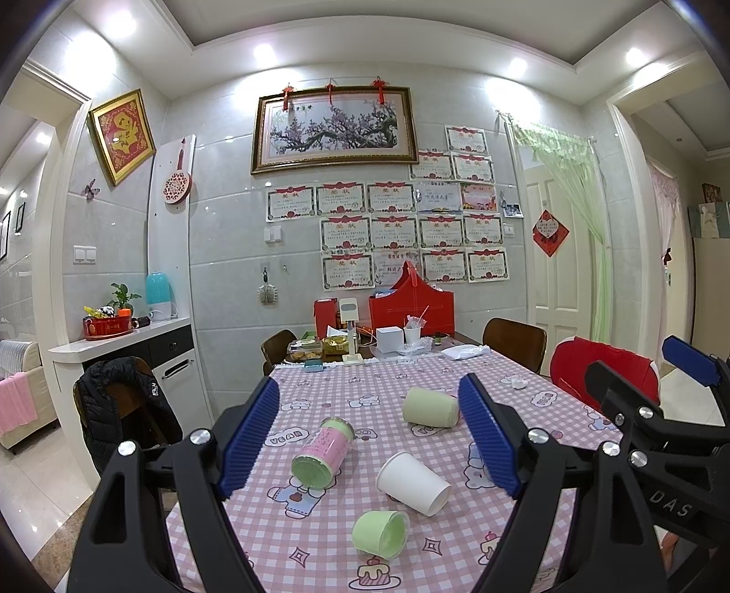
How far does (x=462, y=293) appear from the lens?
5.037 ft

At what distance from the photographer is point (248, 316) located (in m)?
1.476

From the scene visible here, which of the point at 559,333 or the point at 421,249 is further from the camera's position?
the point at 559,333

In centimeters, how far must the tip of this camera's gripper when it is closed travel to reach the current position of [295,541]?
29.6

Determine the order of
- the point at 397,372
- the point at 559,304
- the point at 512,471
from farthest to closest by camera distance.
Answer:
the point at 559,304 > the point at 397,372 > the point at 512,471

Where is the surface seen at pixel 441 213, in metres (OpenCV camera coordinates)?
(0.416, -0.514, 1.487)

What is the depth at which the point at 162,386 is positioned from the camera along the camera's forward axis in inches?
41.95

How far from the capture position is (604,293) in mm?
1612

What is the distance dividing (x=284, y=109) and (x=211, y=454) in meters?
1.846

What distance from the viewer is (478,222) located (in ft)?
4.936

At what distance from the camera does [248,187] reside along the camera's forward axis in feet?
4.612

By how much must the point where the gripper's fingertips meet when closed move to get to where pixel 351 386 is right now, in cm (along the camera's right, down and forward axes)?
(-4.5, 19.7, 65.3)

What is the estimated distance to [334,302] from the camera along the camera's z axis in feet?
4.480

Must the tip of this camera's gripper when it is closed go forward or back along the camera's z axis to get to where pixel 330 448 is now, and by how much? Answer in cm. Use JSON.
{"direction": "forward", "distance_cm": 25.6}

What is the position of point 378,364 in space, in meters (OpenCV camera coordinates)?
(0.038, 0.206, 0.961)

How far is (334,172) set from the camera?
1.430 metres

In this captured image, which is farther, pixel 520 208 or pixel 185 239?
pixel 520 208

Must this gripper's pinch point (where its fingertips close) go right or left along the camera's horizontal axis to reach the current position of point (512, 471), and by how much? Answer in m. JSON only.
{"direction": "right", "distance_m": 0.045}

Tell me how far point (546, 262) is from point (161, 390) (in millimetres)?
2821

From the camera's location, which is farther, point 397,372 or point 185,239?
point 185,239

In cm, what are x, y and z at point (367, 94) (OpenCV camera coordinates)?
(0.1, -129.6, 137.5)

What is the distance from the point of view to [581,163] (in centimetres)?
148.1

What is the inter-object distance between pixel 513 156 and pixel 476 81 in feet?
2.113

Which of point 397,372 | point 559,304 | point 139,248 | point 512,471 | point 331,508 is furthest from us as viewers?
point 559,304

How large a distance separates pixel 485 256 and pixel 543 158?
88.5 cm

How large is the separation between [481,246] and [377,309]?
2.414ft

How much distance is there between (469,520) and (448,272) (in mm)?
1374
